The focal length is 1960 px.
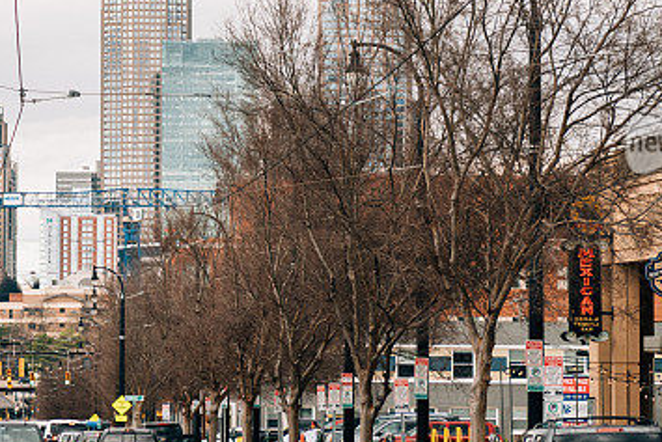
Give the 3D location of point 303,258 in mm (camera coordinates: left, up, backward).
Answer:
(681, -905, -47755)

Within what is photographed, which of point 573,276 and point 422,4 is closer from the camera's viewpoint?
point 422,4

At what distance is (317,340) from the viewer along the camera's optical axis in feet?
174

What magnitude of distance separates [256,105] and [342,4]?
15.2 ft

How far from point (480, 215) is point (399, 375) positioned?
1248 centimetres

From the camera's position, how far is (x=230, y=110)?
164ft

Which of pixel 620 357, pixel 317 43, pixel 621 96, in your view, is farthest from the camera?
pixel 620 357

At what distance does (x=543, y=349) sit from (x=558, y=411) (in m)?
23.2

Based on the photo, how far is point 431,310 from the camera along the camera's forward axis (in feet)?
141

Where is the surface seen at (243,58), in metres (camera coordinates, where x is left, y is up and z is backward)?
(1.80, 3.33, -40.12)

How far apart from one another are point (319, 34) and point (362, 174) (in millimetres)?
3107

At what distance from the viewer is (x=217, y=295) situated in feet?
202

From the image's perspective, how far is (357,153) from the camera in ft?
132

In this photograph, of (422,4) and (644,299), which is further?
(644,299)

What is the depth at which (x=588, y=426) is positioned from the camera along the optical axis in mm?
22875

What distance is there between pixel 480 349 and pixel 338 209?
8489mm

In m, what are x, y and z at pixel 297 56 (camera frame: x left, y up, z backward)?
(0.70, 3.44, -41.02)

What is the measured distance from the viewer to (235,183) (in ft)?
171

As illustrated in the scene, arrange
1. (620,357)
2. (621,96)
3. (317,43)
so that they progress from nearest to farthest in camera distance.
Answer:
(621,96)
(317,43)
(620,357)

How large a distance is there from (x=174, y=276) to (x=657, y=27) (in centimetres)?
4665

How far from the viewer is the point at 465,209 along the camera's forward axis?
3416 centimetres

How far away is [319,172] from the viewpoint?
40995mm

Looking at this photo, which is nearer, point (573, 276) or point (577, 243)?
point (577, 243)
